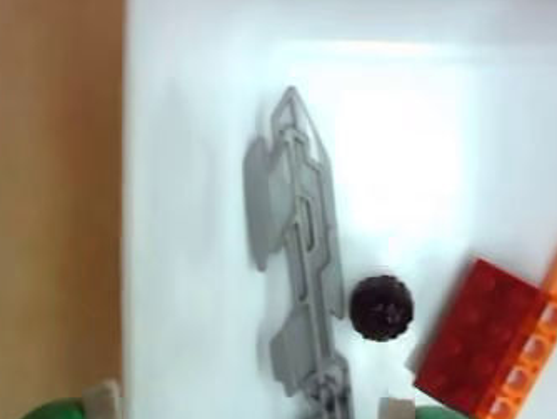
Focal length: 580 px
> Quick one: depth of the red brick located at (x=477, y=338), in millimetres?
Looks like 195 millimetres.
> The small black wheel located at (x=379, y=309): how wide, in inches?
0.8 inches wide.
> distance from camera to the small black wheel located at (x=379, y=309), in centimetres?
Its depth is about 19.2 centimetres.
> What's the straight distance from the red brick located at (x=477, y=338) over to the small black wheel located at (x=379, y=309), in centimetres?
Around 3.5 centimetres.
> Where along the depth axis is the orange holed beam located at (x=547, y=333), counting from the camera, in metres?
The camera is 0.195 metres from the orange holed beam located at (x=547, y=333).
